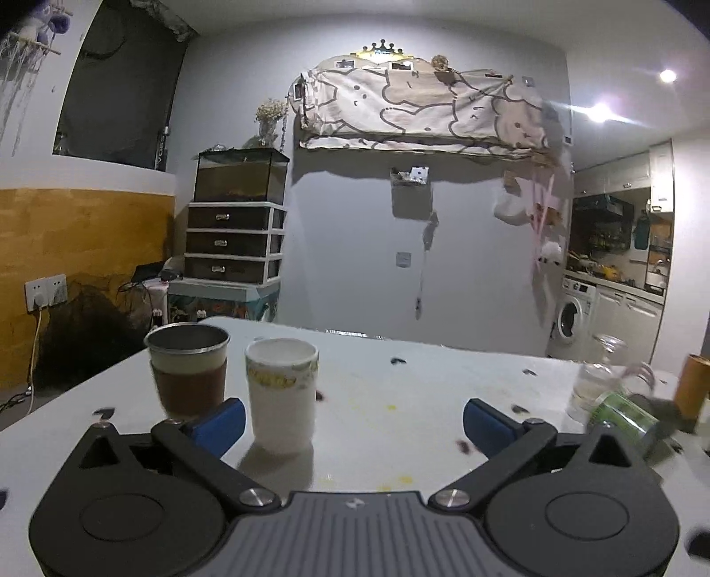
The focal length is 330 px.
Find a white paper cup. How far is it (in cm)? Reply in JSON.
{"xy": [281, 395], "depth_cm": 25.4}
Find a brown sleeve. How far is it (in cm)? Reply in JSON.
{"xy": [190, 392], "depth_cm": 25.1}
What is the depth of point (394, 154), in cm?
107.1
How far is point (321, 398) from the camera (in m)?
0.394
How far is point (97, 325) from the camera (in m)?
0.658
